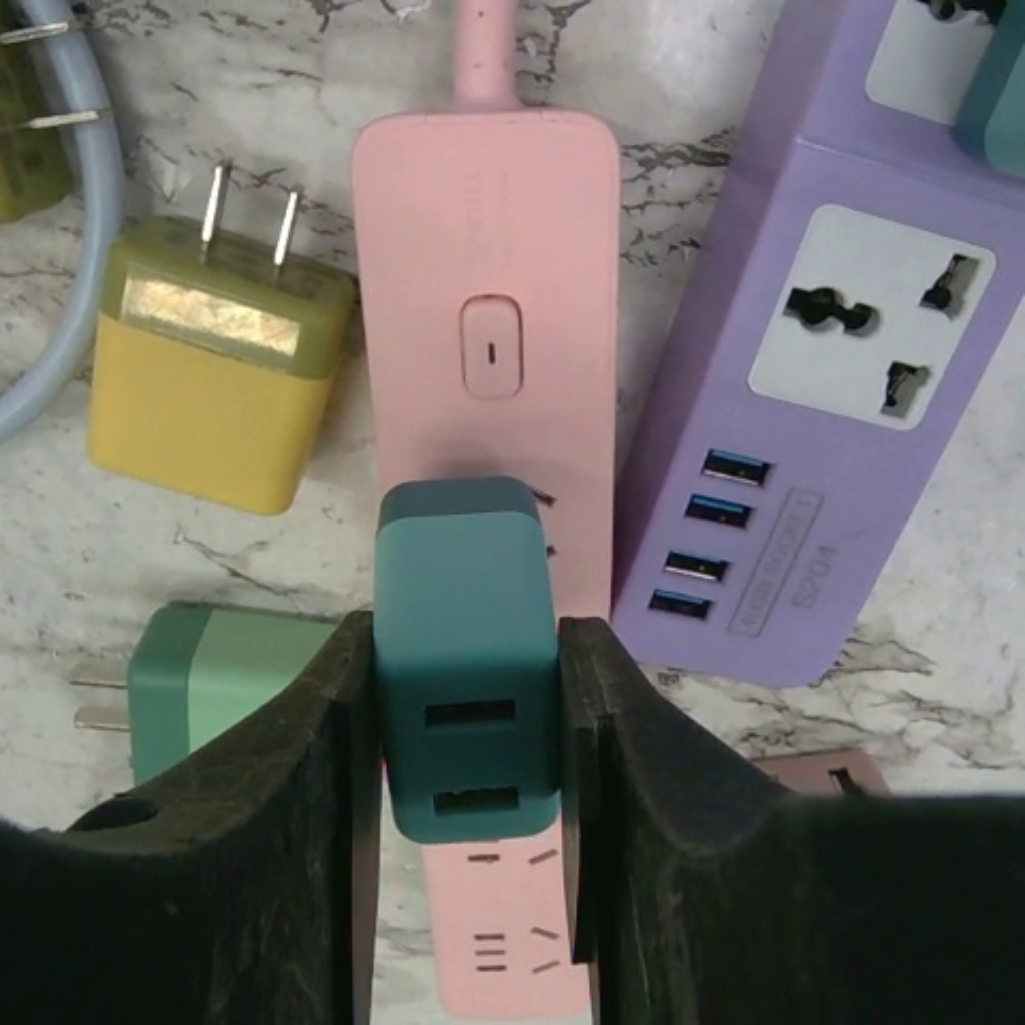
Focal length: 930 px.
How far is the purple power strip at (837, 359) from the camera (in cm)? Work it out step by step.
Physical size: about 10.9 cm
Edge pixels: (727, 675), (922, 118)
Apparent size = sqrt((922 - 727)^2 + (675 - 118)^2) = 590 px
Depth = focal length * physical size / apparent size = 930 * 10.9 / 590 = 17.2 cm
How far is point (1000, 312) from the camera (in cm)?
15.8
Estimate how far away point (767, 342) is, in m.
0.16
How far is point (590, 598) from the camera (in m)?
0.19
